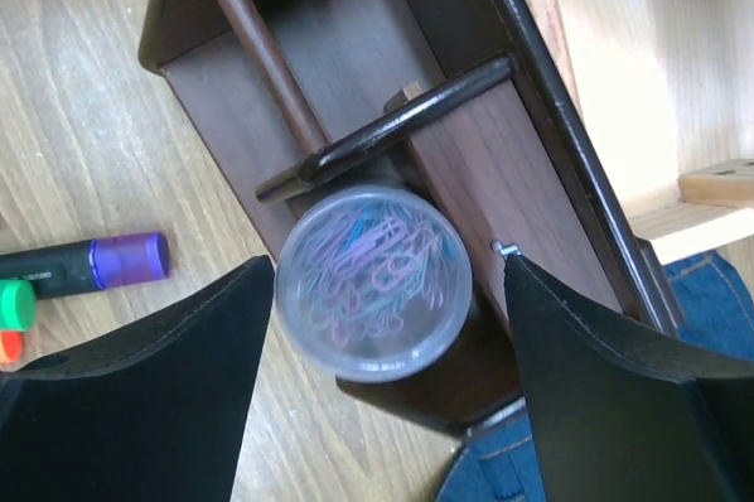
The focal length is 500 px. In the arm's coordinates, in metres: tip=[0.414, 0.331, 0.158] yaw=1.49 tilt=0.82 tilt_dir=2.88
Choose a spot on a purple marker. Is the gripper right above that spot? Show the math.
Purple marker: at (91, 265)
Where the gripper would land: (383, 262)
Error right in the picture ≈ -0.132 m
Error up in the picture ≈ -0.018 m
Picture right, in the arm's axes = (cos(yaw), sin(yaw)) = (cos(1.49), sin(1.49)) = (0.081, 0.997)
Picture up, in the arm's axes = (-sin(yaw), cos(yaw)) = (-0.997, 0.081)
Move = error right * picture right + error up * picture up = -0.132 * (0.081, 0.997) + (-0.018) * (-0.997, 0.081) = (0.007, -0.133) m
Target = tip + move = (0.414, 0.331) + (0.007, -0.133) = (0.421, 0.198) m
Distance to move = sqrt(0.007^2 + (-0.133)^2) = 0.133 m
Lined up (within 0.02 m)? 0.133 >= 0.02, so no
